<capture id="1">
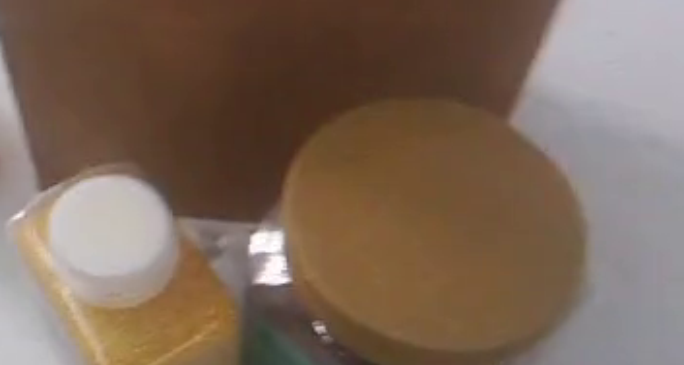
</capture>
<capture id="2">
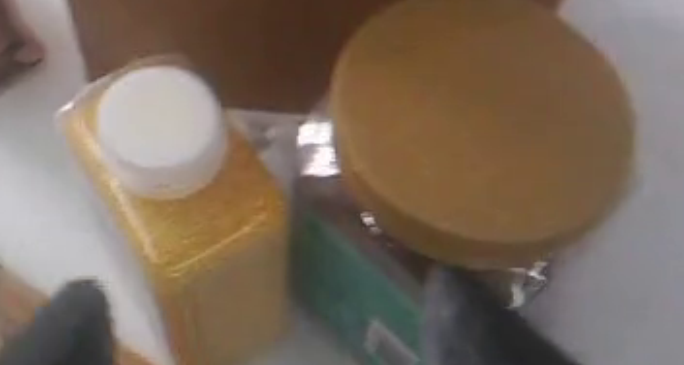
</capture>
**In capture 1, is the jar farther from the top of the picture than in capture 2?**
yes

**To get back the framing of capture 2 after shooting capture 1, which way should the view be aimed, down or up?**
down

